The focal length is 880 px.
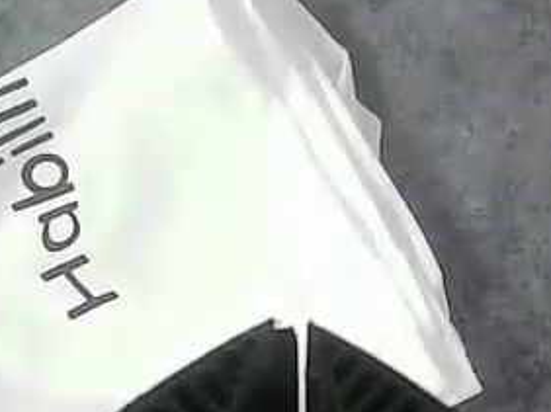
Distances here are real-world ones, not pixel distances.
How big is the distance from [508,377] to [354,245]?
0.222ft

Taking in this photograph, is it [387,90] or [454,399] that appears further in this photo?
[387,90]

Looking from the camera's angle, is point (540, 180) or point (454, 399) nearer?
point (454, 399)

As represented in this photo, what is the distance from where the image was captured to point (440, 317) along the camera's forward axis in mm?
233

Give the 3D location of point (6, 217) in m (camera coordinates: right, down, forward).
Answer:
(-0.074, 0.003, 0.254)

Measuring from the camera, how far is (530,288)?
261mm

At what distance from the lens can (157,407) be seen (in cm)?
11.2

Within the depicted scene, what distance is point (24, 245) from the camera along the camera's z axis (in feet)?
0.837

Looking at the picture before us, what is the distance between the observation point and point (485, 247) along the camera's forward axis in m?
0.262

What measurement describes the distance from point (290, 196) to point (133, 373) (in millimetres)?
67

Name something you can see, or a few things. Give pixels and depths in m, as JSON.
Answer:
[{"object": "folded white shirt", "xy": [127, 250], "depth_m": 0.251}]

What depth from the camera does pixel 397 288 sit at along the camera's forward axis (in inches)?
9.30

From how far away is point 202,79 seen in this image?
0.239 metres

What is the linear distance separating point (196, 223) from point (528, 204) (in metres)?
0.099

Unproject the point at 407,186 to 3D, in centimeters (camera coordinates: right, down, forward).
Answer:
(3.9, -0.6, 26.3)

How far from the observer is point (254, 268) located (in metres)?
0.245
